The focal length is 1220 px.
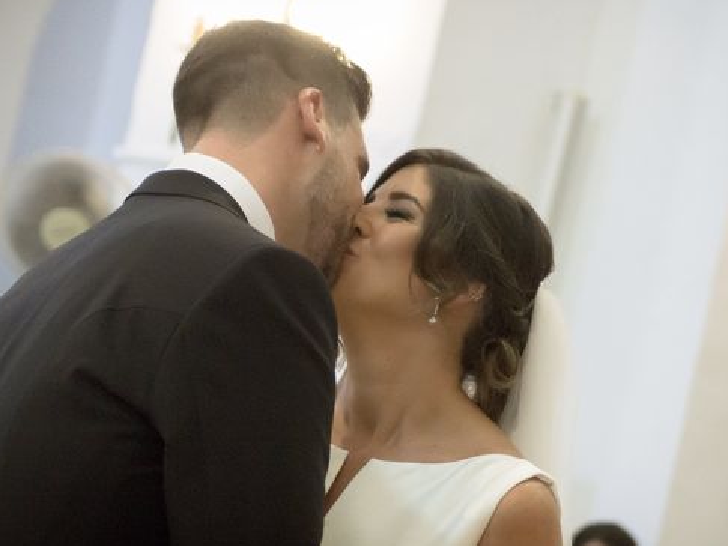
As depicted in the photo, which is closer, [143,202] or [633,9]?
[143,202]

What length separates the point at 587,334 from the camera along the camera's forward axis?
5.02 metres

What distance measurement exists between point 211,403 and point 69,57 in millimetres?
5240

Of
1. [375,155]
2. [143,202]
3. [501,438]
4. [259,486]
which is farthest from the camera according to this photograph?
[375,155]

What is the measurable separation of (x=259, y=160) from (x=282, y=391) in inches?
21.1

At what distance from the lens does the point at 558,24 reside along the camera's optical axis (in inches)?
195

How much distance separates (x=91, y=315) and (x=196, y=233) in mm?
184

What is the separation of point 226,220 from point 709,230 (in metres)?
3.23

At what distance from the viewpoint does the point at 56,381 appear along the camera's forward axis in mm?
1630

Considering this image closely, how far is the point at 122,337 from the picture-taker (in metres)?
1.63

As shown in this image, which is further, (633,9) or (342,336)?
(633,9)

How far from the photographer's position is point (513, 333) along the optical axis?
8.42 feet

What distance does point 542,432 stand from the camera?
8.32 feet

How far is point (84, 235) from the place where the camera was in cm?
188

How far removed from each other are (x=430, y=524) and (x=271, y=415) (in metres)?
0.78

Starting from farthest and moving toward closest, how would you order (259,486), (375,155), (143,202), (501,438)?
(375,155) → (501,438) → (143,202) → (259,486)

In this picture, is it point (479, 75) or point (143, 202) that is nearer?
point (143, 202)

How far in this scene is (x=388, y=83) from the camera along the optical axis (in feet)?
14.2

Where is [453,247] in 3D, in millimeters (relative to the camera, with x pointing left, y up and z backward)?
(-176, 50, -2407)

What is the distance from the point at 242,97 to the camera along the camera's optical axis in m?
2.08

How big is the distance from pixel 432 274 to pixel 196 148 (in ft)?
1.94

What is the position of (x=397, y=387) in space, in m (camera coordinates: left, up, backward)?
(-0.07, -0.23, -2.49)

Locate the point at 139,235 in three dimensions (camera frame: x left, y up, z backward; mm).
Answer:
(319, 53, -1735)
